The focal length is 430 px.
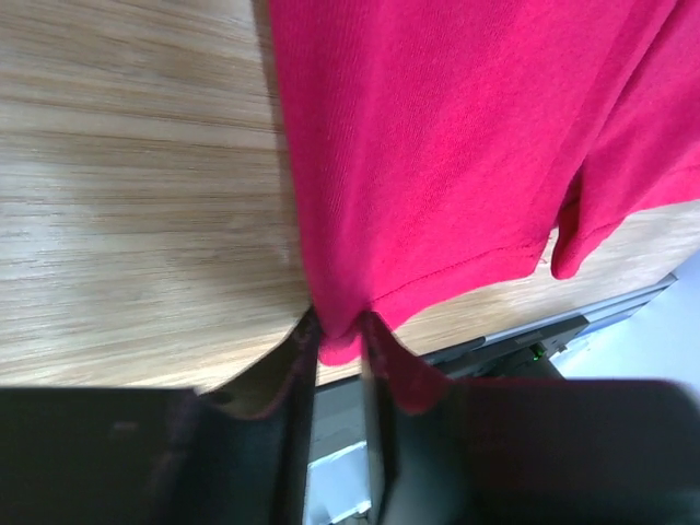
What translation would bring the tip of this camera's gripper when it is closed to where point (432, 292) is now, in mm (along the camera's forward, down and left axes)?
(19, -7, -35)

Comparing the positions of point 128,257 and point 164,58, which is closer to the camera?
point 164,58

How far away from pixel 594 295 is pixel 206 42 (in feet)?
1.191

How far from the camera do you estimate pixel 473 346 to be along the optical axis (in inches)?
10.91

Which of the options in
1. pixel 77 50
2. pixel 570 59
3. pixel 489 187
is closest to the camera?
pixel 77 50

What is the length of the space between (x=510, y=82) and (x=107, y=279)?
104 mm

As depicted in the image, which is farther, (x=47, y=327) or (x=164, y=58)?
(x=47, y=327)

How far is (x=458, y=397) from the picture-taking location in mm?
34

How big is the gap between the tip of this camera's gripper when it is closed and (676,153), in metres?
0.140

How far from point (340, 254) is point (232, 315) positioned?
39 millimetres

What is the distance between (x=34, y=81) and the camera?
61 mm

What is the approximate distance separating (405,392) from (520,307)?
0.216 meters

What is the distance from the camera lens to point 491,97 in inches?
4.11

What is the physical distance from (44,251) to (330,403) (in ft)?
0.555

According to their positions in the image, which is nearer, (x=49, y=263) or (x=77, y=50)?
(x=77, y=50)

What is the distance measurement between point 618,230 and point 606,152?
0.392 ft

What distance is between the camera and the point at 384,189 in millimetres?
109

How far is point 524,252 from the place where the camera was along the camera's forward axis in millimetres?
179

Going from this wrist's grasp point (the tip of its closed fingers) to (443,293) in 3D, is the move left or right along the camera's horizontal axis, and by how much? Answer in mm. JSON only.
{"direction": "right", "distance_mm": 41}

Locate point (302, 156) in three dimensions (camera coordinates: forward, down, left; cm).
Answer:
(8.9, -2.2, 1.0)

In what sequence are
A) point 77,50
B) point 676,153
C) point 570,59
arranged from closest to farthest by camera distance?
point 77,50
point 570,59
point 676,153

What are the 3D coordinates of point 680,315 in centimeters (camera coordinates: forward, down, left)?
(50.8, 6.1, -39.5)

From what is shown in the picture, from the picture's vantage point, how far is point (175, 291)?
0.108 meters

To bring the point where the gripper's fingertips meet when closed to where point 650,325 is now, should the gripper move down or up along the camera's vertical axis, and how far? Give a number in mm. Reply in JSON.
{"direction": "down", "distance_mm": 58}

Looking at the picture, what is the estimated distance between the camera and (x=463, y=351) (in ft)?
0.895

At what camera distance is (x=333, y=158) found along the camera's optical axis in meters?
0.090

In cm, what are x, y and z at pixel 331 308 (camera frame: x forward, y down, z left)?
(13.4, 1.4, 0.6)
